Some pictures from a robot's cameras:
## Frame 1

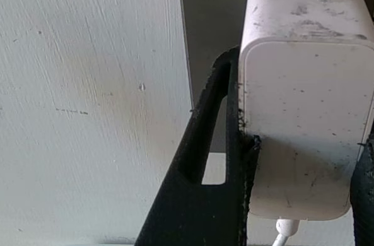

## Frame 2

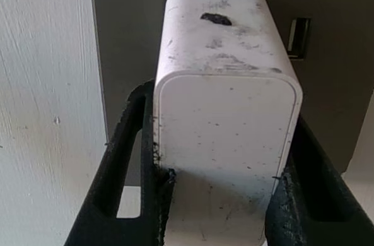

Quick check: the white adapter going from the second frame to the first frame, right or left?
right
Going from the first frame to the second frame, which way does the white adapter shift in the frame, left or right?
left
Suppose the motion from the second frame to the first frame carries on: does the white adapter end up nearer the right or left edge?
right
